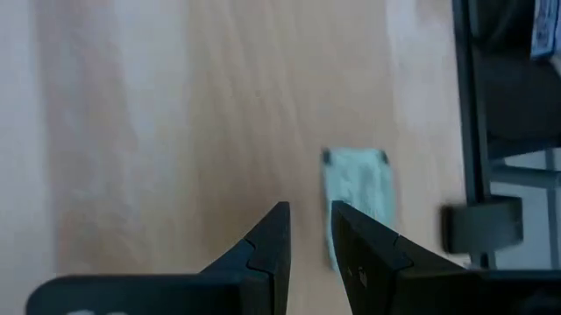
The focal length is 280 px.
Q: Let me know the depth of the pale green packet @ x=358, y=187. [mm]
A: Roughly 135 millimetres.
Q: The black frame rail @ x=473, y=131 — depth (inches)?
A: Roughly 6.4 inches.
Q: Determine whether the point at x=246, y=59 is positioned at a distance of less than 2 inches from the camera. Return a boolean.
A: False
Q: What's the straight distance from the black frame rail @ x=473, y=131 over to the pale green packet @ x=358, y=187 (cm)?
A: Roughly 8.5 centimetres.
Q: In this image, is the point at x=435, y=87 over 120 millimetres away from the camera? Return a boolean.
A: True
